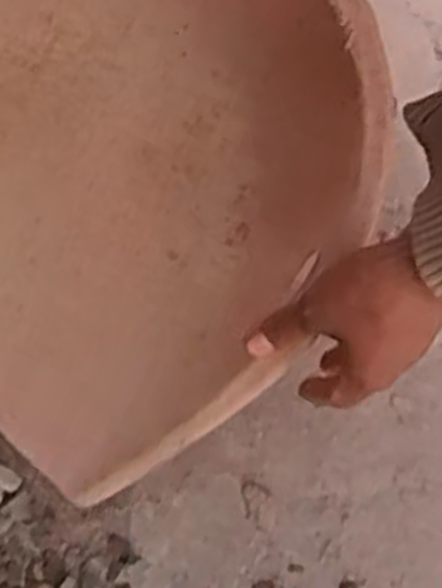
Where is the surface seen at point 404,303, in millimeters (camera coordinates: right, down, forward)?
(89, 2, 441)

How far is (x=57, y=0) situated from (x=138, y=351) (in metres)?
0.31

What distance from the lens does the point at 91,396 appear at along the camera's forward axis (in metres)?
0.63

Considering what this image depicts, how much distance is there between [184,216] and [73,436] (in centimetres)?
19.7

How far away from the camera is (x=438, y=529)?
26.34 inches

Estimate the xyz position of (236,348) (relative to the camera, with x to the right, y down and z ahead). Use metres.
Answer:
(0.010, 0.038, 0.645)

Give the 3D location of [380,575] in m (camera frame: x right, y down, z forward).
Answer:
(0.106, 0.191, 0.650)

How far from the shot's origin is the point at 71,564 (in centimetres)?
61.2

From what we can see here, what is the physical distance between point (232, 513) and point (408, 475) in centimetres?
13.5

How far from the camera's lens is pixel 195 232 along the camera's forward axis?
689mm

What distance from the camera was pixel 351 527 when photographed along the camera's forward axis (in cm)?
65.6

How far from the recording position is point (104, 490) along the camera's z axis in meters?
0.60

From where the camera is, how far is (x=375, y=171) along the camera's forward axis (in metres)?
0.57

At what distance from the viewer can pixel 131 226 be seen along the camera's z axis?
682mm

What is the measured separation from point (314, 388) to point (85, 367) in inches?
7.08

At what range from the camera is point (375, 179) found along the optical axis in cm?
57.4
